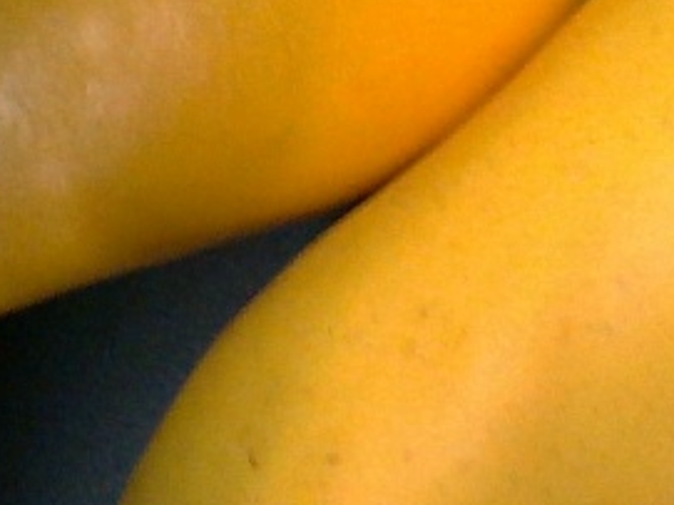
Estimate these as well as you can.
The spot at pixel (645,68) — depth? 7.7 cm
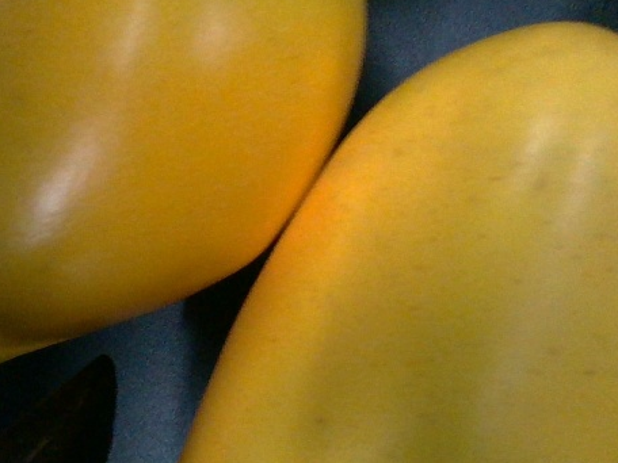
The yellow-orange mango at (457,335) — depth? 5.9 cm
